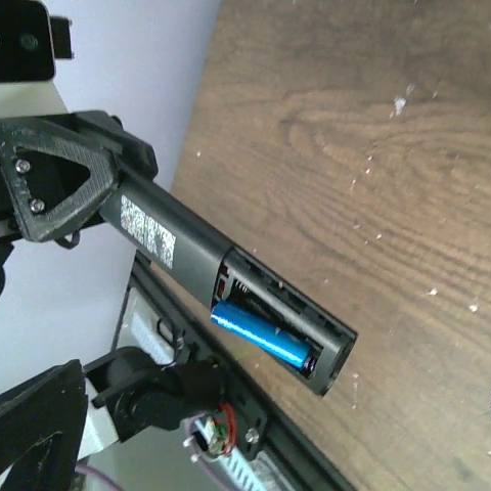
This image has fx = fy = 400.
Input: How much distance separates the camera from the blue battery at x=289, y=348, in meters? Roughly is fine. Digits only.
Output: 0.15
